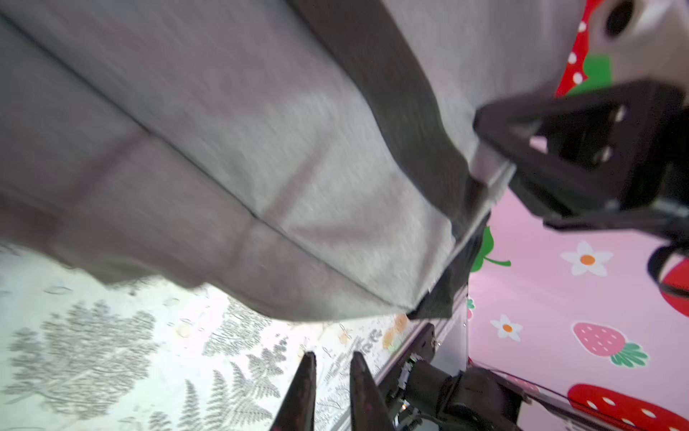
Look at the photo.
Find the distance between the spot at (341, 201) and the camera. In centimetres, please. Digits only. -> 11.8
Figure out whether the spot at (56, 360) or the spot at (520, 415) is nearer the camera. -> spot at (56, 360)
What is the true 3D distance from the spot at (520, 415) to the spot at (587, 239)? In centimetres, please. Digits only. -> 31.7
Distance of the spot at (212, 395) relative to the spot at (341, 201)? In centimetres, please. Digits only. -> 17.2
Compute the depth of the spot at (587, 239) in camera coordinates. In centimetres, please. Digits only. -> 41.7
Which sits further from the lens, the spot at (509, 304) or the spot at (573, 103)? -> spot at (509, 304)
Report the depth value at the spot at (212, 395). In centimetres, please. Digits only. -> 17.8
